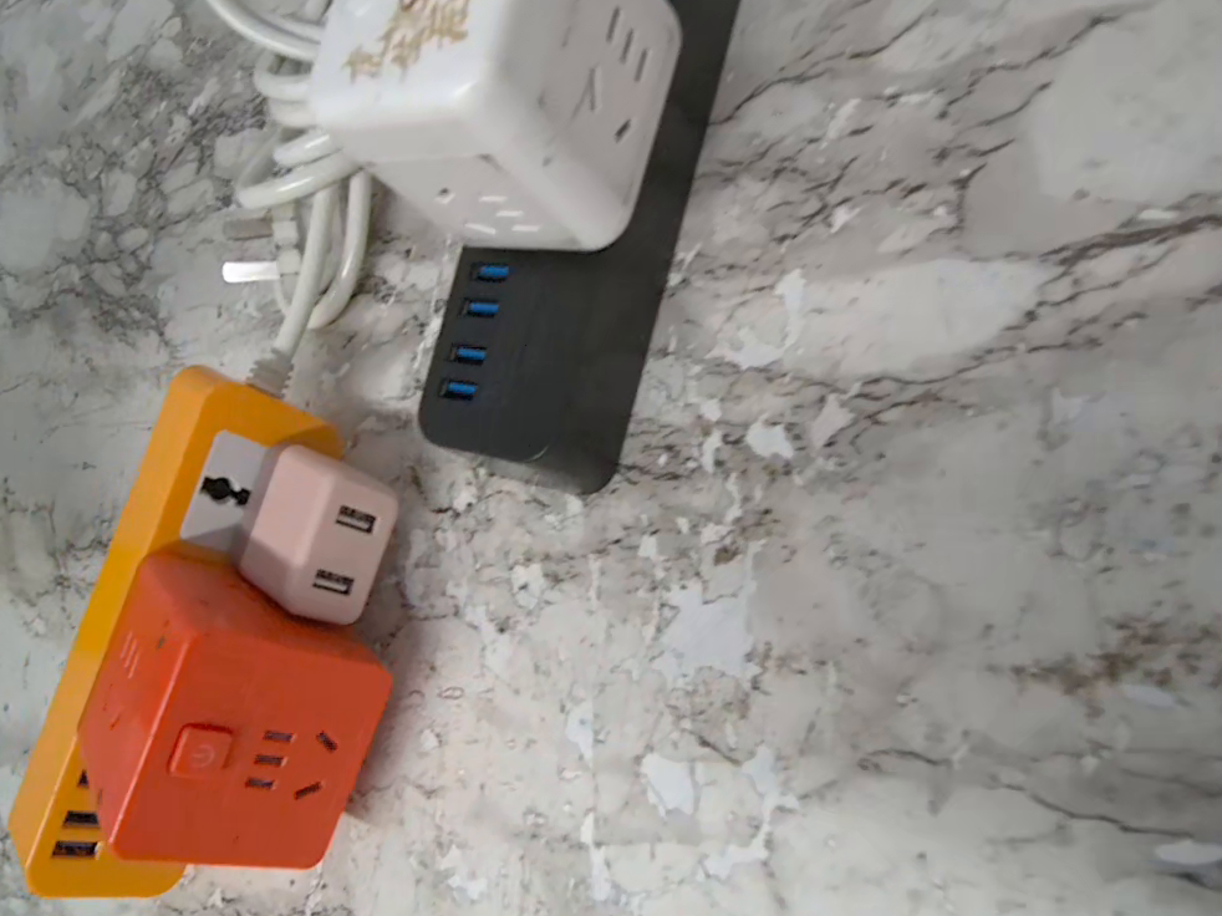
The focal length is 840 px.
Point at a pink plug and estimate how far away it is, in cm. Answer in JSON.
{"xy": [326, 513], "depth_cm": 23.4}
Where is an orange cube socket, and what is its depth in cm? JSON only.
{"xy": [234, 710], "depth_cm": 21.3}
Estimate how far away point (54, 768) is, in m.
0.251
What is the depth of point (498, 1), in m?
0.155
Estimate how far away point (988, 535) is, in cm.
17.9
